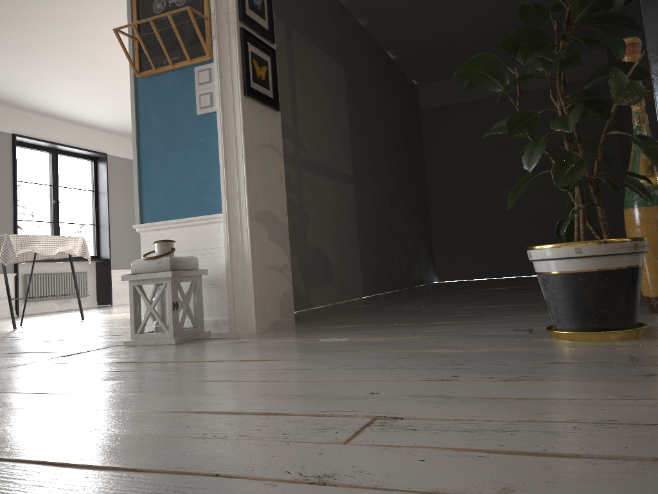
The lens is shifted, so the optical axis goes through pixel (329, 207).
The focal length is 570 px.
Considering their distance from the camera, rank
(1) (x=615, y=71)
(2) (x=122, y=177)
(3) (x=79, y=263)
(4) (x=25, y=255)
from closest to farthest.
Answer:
(1) (x=615, y=71)
(4) (x=25, y=255)
(3) (x=79, y=263)
(2) (x=122, y=177)

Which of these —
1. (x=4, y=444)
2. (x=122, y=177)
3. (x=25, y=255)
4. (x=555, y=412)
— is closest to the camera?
(x=555, y=412)

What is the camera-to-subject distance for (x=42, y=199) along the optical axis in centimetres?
4546

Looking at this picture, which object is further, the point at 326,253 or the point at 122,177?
the point at 122,177

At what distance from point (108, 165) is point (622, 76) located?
380 inches

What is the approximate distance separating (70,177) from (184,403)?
170 ft

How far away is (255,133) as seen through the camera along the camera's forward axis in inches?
115

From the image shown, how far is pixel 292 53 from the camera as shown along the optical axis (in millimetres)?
4560

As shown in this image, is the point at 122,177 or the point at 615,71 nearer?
the point at 615,71

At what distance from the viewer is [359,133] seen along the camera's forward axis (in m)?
5.89

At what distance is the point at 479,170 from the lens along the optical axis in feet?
27.2

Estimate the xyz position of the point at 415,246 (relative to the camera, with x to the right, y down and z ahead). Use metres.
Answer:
(1.14, 0.51, 7.49)

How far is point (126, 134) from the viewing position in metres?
10.2

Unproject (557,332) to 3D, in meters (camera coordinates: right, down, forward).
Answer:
(0.70, 0.38, 1.75)

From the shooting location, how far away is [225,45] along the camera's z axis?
9.49 feet

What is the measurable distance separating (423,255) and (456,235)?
792 mm

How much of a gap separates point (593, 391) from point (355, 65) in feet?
17.3

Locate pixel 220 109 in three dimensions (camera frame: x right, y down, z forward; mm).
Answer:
(-543, -496, 2850)

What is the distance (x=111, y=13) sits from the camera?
5682 mm

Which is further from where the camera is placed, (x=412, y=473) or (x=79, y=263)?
(x=79, y=263)

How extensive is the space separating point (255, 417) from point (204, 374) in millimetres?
592

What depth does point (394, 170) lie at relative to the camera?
22.9 feet

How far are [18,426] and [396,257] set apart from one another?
564 cm
